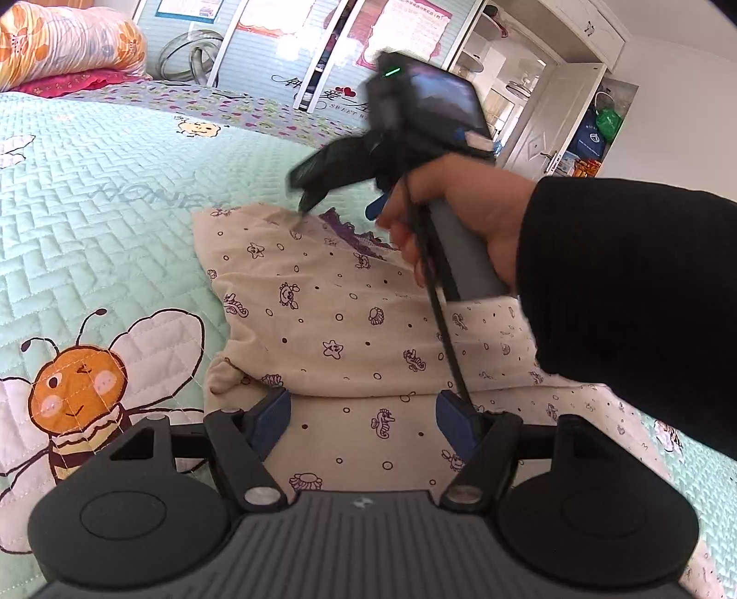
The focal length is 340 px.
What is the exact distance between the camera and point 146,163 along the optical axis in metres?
0.296

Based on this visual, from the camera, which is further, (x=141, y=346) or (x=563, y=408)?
(x=563, y=408)

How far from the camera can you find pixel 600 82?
1879 millimetres

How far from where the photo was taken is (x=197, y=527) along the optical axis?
46 millimetres

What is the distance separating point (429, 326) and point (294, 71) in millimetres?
2150

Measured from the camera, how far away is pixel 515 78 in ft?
9.103

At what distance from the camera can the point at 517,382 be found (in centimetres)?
23.1

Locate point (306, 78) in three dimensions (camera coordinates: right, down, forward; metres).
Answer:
(-0.349, -1.458, 1.746)

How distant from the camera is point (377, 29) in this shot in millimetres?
1582

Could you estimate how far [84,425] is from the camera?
0.098 metres

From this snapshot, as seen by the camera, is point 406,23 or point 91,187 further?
point 406,23

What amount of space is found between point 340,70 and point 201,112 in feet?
5.149

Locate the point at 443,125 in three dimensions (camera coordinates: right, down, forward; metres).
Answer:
(0.050, -0.115, 0.184)

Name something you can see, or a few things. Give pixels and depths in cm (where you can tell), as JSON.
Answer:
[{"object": "printed bee", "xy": [78, 382], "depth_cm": 10.9}, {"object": "white door", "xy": [548, 125], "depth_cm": 230.4}, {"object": "floral bolster", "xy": [69, 41]}, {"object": "mint quilt", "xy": [92, 220], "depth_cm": 19.0}, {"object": "cream garment", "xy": [331, 323], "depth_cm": 19.9}, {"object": "black sleeve", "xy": [622, 285]}]

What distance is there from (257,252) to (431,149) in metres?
0.129

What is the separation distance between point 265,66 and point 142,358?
2.214 metres

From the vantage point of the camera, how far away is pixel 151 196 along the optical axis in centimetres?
24.7

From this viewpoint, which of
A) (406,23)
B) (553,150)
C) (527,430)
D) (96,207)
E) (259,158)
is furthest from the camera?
(553,150)
